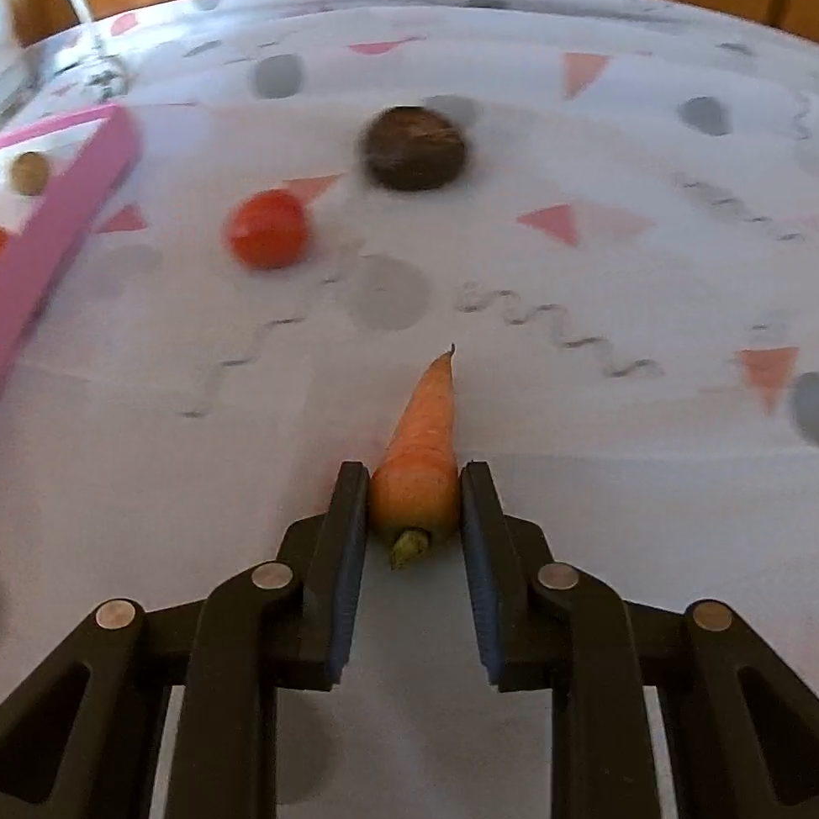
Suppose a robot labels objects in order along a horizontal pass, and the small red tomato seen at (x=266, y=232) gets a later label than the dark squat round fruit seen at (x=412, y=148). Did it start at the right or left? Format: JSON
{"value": "right"}
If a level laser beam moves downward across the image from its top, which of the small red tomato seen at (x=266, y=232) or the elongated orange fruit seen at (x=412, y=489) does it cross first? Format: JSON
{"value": "the small red tomato"}
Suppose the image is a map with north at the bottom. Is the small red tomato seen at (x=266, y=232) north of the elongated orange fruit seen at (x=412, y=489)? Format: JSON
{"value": "no"}
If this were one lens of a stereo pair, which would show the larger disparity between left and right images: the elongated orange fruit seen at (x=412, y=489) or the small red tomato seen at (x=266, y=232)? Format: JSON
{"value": "the elongated orange fruit"}
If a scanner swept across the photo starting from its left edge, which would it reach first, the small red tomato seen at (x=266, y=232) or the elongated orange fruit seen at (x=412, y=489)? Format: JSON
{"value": "the small red tomato"}
